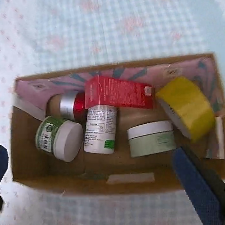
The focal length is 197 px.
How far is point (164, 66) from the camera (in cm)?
25.1
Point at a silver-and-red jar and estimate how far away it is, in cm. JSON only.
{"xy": [71, 104], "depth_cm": 32.1}
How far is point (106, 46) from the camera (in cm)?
37.6
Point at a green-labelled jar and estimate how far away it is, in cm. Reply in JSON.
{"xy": [58, 138], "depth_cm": 29.6}
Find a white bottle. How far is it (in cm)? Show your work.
Position in the image: (100, 128)
Opposite edges: (85, 128), (116, 131)
Apparent size = √((116 - 85)² + (131 - 128)²) = 31 px
Real size ≈ 4.9 cm
Distance = focal length × real size / apparent size = 197 × 4.9 / 31 = 31.1 cm
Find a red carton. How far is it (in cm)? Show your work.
Position in the image: (118, 92)
Opposite edges: (119, 79), (119, 107)
Apparent size = 107 - 79 = 28 px
Real size ≈ 4.0 cm
Distance = focal length × real size / apparent size = 197 × 4.0 / 28 = 28.1 cm
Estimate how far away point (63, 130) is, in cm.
30.0
